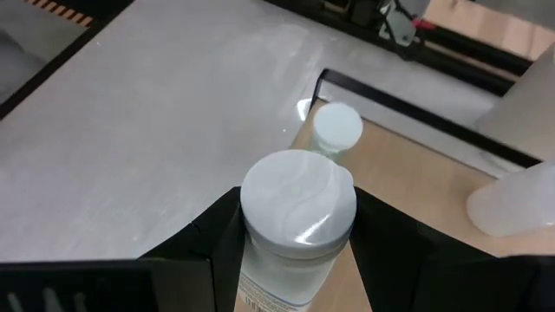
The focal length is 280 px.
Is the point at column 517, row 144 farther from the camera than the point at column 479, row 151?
Yes
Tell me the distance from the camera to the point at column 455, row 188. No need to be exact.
Approximately 200 millimeters
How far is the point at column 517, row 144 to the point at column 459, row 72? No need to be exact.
Approximately 162 millimeters
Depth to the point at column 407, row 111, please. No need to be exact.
Approximately 191 millimeters
